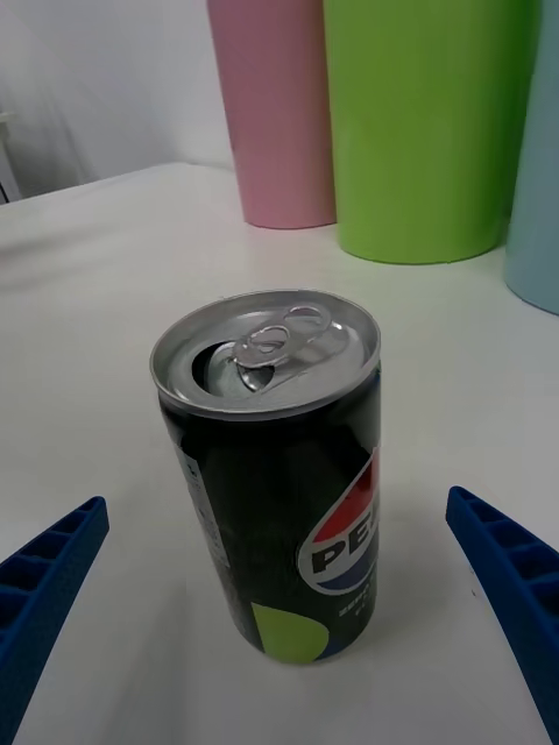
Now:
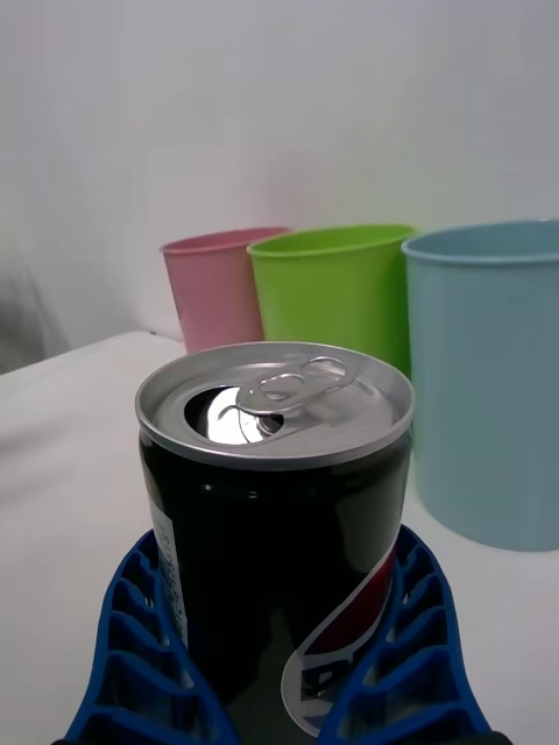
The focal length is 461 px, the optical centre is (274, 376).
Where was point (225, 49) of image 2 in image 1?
out of view
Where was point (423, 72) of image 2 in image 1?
out of view
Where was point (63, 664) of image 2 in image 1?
[78, 412]
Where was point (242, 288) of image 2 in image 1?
[303, 29]
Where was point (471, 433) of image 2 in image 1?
out of view
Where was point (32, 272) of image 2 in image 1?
[62, 108]
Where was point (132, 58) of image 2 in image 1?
out of view
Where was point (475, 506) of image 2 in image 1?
out of view
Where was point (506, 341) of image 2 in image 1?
out of view
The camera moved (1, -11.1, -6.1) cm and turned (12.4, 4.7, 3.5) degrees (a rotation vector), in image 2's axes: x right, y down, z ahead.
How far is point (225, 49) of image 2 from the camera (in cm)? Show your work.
Same point in image 1: out of view, so can't triangulate
Estimated depth ≈ 56.8 cm
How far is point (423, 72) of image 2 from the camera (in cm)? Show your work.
Same point in image 1: out of view, so can't triangulate
Estimated depth ≈ 41.9 cm
